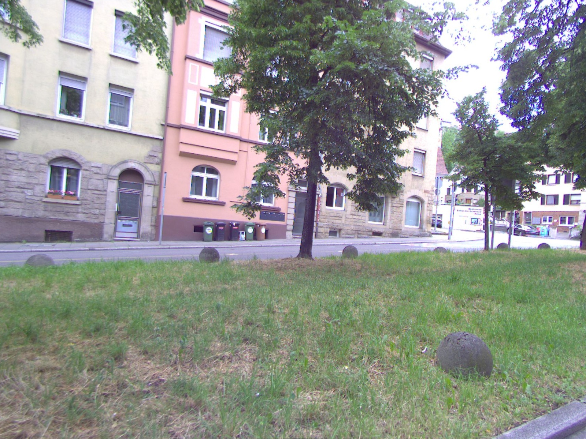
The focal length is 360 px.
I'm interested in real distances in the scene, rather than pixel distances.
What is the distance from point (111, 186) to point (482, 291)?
15.2 meters

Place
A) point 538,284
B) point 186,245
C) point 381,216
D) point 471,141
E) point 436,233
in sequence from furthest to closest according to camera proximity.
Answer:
point 436,233 > point 381,216 > point 186,245 > point 471,141 > point 538,284

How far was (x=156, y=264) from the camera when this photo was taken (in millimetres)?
7111

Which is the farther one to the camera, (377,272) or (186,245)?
(186,245)

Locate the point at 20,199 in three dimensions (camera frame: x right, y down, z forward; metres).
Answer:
(-10.83, -0.76, 14.44)

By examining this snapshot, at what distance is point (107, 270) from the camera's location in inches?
246

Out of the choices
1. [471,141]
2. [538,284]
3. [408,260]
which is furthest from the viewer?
[471,141]

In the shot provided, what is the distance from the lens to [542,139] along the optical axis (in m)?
17.0

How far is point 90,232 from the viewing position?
51.0 feet

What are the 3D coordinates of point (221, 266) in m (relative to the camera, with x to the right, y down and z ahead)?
(-1.37, 0.88, 6.95)

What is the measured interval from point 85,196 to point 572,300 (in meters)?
16.7

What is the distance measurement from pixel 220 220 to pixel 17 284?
1245 cm

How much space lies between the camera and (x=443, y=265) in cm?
886

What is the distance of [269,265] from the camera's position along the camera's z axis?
24.0ft

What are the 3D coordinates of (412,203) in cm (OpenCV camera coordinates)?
(874, -109, 2631)

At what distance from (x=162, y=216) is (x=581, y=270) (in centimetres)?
1558

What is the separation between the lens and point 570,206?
51.3 metres

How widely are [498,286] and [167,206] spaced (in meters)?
14.6

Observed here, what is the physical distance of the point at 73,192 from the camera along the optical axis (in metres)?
15.4

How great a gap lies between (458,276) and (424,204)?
20.2 meters

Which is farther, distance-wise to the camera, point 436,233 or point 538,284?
point 436,233

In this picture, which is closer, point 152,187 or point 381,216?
point 152,187

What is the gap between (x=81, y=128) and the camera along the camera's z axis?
15383mm
